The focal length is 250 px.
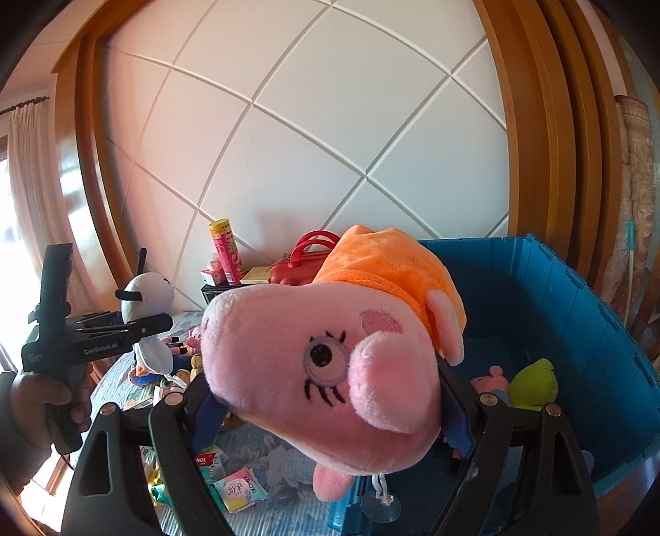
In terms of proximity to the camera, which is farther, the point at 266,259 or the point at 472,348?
the point at 266,259

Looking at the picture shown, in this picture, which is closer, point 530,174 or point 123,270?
point 530,174

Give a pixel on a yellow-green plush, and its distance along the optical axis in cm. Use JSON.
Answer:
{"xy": [533, 383], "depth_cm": 31.0}

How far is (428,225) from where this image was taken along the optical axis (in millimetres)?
724

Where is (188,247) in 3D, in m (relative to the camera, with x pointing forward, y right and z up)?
(0.900, -0.563, 0.128)

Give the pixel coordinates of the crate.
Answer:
[578, 313]

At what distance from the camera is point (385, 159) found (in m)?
0.652

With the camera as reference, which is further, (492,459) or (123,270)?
(123,270)

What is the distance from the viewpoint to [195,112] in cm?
63.6

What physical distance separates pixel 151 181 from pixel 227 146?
1.309ft

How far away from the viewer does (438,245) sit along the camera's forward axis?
0.545 metres

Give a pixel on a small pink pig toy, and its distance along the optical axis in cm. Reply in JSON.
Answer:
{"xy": [491, 379], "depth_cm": 42.7}

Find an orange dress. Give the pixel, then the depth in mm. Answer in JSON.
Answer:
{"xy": [392, 264], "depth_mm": 132}

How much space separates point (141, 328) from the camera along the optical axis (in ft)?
0.622

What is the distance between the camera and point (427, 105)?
21.60 inches

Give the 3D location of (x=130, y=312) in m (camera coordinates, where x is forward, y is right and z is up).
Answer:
(0.193, -0.198, -0.033)

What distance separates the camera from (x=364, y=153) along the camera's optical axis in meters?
0.653

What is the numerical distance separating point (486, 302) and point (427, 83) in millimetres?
625

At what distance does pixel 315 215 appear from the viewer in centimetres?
76.8

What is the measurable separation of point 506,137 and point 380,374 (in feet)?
2.728

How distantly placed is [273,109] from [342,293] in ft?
2.461
